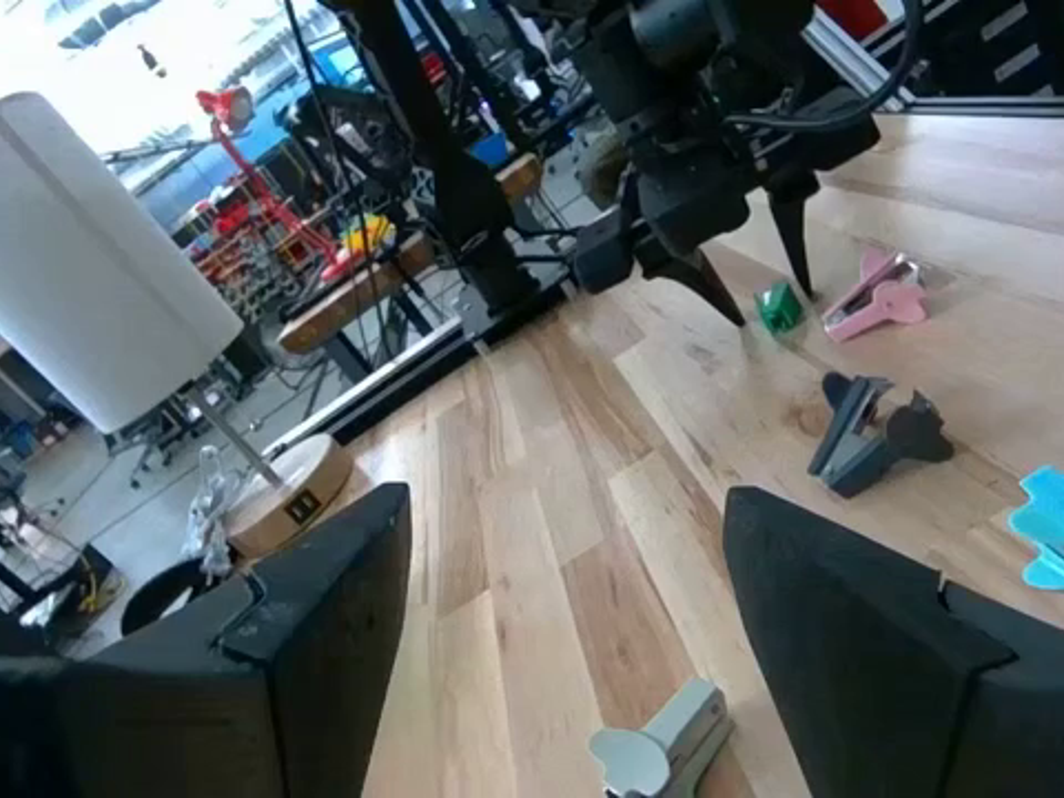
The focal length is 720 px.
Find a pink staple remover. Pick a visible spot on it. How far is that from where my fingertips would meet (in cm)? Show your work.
Where the fingertips would meet: pixel (577, 532), depth ≈ 11.0 cm
Pink staple remover: pixel (883, 300), depth ≈ 38.0 cm
Ahead = object depth − fingertip depth = 38.0 − 11.0 = 27.0 cm
Right of the fingertips ≈ 18.8 cm
Down from the fingertips ≈ -7.6 cm
Total distance = √(ahead² + right² + down²) = √(27.0² + 18.8² + (-7.6)²) = 33.8 cm
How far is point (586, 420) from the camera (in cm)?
51.0
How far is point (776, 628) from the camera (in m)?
0.091
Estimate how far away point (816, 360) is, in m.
0.406
